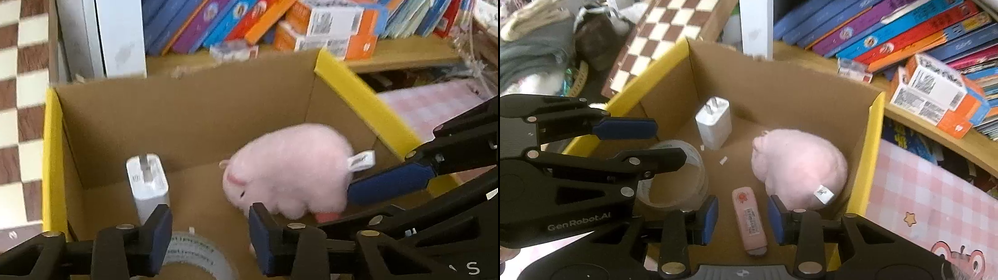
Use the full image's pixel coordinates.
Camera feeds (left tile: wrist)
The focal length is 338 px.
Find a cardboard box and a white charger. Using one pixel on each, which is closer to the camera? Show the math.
Cardboard box: at (54, 161), depth ≈ 18.6 cm
White charger: at (147, 185), depth ≈ 25.0 cm
Comparison: 18.6 < 25.0
Answer: cardboard box
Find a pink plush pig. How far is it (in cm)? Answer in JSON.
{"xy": [294, 170], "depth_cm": 24.5}
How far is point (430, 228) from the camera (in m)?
0.098
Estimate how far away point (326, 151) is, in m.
0.241
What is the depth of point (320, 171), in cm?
23.8
